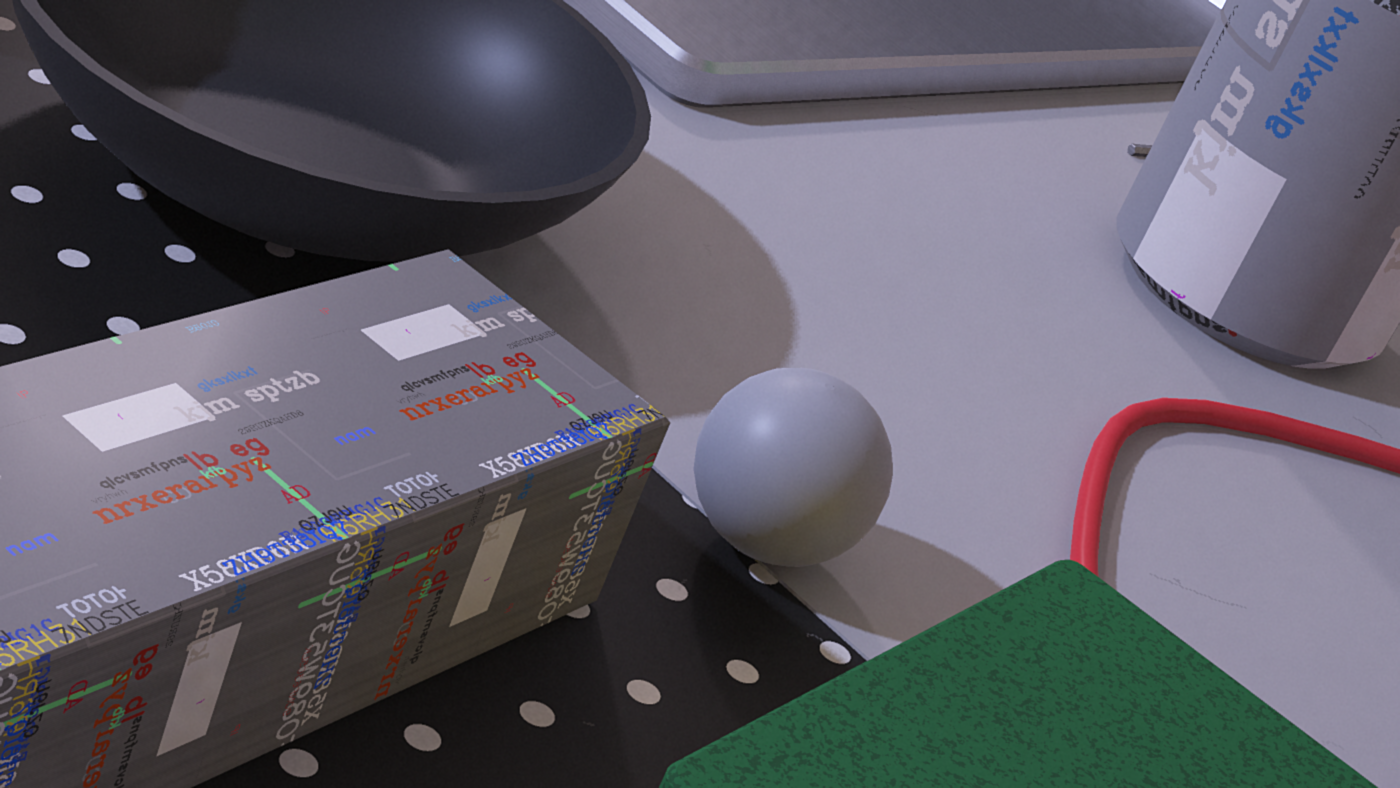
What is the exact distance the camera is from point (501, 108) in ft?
1.60

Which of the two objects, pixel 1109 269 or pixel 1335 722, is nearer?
pixel 1335 722

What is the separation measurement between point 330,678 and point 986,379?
201 mm

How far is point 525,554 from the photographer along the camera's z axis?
352mm

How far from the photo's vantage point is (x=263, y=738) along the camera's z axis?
1.061 feet

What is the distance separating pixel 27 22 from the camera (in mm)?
411

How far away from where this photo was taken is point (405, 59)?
0.49m

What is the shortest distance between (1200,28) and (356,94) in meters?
0.30

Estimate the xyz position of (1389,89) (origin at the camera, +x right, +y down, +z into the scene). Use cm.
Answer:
(14.6, -6.4, 50.7)

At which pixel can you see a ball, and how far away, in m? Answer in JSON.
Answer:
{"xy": [793, 467], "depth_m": 0.387}

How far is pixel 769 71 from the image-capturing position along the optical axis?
560mm

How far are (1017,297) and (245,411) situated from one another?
24.3 centimetres

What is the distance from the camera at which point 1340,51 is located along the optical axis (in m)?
0.51

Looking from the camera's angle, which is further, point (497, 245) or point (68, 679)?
point (497, 245)

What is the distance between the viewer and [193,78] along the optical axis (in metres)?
0.47

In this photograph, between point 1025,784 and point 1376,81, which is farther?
point 1376,81

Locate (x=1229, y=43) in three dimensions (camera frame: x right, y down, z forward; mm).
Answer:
(117, -78, 531)

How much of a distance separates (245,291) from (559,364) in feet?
0.27
